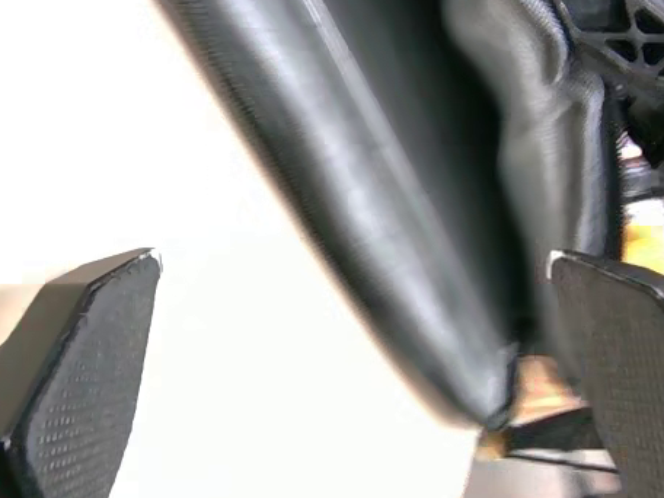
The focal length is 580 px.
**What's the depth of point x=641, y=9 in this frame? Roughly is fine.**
16cm

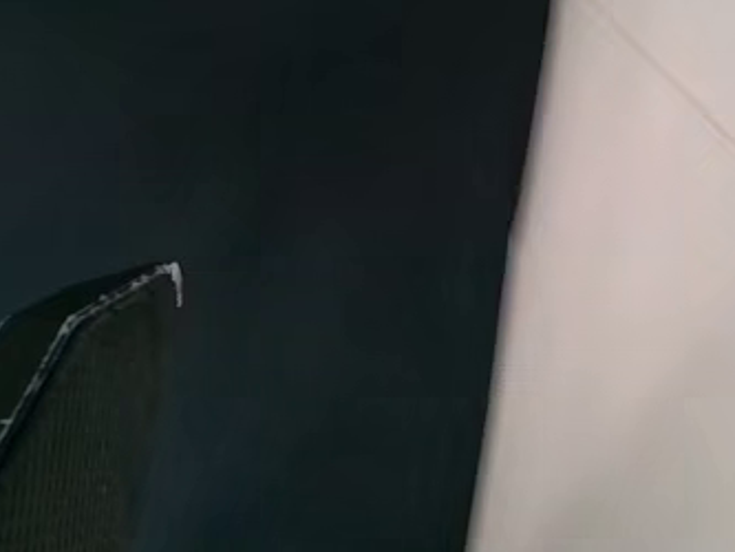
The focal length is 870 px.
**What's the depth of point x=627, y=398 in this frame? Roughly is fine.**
24cm

